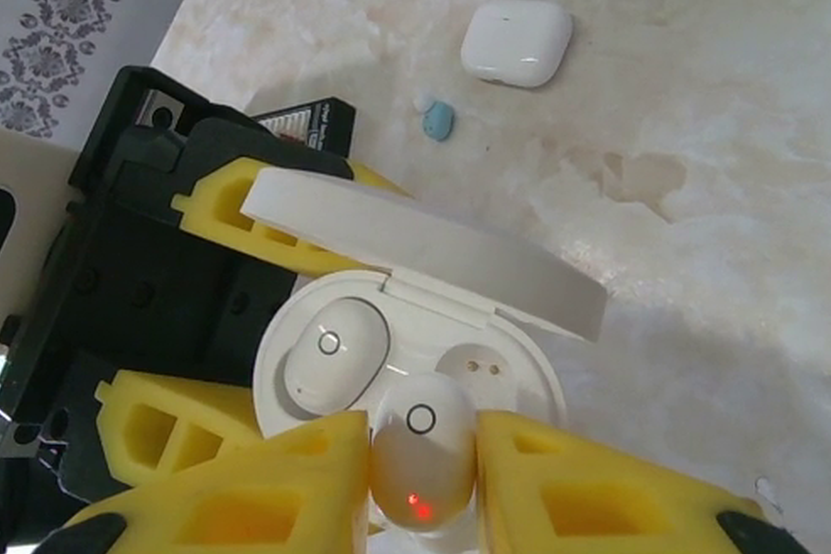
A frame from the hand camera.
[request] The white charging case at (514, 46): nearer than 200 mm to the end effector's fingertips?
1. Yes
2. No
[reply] 2. No
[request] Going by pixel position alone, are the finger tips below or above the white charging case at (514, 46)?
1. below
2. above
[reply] 1. below
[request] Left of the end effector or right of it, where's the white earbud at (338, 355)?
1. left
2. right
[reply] 1. left
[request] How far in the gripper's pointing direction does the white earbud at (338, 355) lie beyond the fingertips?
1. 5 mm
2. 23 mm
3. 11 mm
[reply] 2. 23 mm
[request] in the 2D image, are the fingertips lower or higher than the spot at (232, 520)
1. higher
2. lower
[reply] 1. higher
